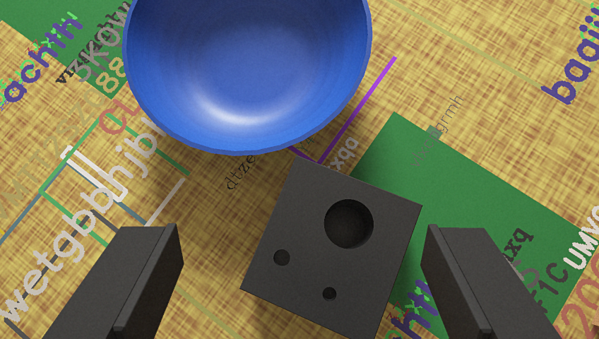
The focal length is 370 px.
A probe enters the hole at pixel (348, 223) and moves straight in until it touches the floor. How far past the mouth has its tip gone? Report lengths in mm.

43 mm

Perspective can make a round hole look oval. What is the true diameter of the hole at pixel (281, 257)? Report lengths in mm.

9 mm

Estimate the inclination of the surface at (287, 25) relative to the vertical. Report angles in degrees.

89 degrees

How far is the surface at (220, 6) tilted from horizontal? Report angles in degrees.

29 degrees

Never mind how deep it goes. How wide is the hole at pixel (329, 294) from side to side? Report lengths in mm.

7 mm

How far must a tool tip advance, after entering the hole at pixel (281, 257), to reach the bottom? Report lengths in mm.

6 mm

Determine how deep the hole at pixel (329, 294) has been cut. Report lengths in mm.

9 mm

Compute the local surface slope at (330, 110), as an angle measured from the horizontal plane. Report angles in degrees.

58 degrees

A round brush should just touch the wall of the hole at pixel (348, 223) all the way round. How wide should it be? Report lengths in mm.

27 mm

